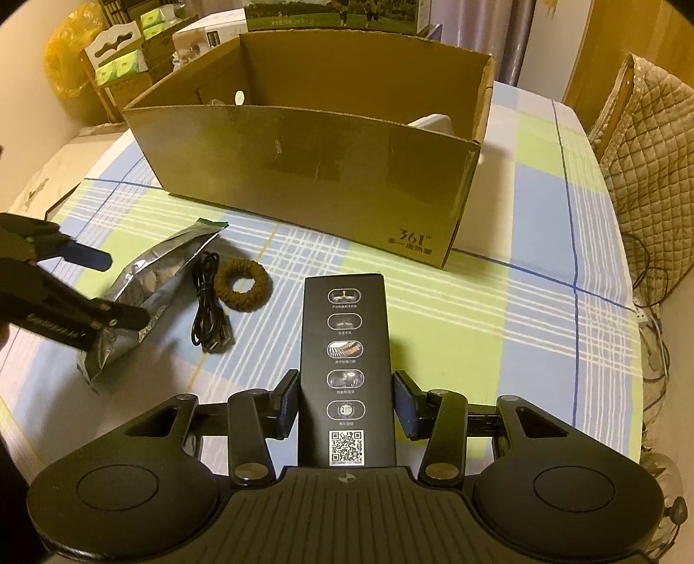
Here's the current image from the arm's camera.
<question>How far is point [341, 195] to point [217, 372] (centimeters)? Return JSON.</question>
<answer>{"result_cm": 17.2}</answer>
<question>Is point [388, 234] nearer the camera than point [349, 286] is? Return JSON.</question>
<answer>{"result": false}</answer>
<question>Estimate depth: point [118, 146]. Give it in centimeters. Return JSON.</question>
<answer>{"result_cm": 43.0}</answer>
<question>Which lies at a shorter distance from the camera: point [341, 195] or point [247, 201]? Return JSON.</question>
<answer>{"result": "point [341, 195]"}</answer>
